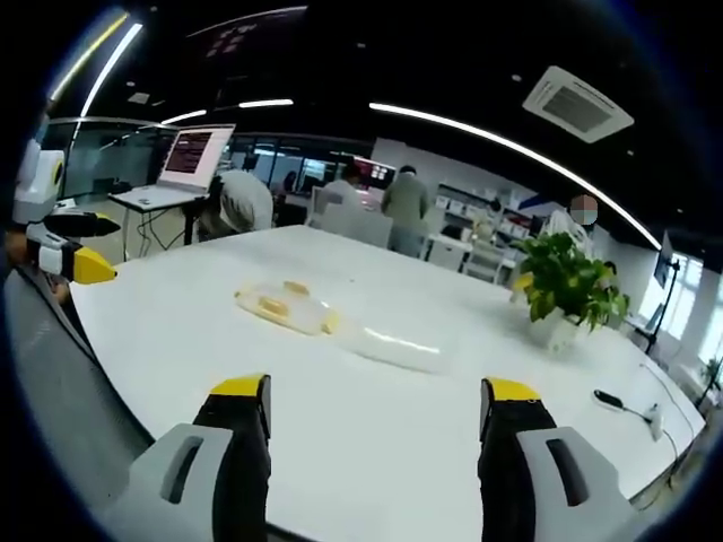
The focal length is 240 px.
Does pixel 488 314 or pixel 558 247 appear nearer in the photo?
pixel 558 247

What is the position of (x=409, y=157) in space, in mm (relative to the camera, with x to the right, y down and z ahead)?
(884, -2709, 4986)

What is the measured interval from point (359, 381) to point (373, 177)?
3.429 meters

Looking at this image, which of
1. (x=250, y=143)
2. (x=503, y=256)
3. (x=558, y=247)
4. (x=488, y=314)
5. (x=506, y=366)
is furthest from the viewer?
(x=250, y=143)

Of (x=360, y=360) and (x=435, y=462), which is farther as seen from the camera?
(x=360, y=360)

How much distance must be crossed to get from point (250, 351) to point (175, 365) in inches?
4.46

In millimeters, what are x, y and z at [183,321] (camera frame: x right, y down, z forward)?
(-298, 73, 289)

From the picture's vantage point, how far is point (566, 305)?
463mm

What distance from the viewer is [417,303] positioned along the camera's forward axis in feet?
2.099

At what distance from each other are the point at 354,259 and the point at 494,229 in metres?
4.138

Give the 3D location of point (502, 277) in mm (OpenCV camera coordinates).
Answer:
(1816, 28, 2968)

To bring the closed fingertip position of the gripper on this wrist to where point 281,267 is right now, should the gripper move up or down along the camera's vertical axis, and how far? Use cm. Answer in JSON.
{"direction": "up", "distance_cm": 7.8}

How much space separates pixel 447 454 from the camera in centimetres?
20.6

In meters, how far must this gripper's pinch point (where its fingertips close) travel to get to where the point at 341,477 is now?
0.142

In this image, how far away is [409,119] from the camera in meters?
4.741

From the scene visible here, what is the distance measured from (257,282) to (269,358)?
0.248 m

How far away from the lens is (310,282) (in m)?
0.579

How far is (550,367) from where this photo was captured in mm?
436

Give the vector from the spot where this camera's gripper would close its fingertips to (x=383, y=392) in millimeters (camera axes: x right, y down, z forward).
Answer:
(6, 103, 168)

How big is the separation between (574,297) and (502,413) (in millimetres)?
586

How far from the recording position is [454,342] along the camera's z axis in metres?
0.473

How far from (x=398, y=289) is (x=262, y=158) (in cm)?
542.5

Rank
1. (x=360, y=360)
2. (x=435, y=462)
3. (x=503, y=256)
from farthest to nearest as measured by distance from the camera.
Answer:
(x=503, y=256)
(x=360, y=360)
(x=435, y=462)

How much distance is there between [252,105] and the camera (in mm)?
3836

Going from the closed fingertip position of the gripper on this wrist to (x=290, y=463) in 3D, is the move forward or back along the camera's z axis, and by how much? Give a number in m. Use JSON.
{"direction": "forward", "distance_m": 0.034}

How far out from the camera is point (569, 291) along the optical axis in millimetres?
441

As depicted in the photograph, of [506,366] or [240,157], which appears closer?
[506,366]
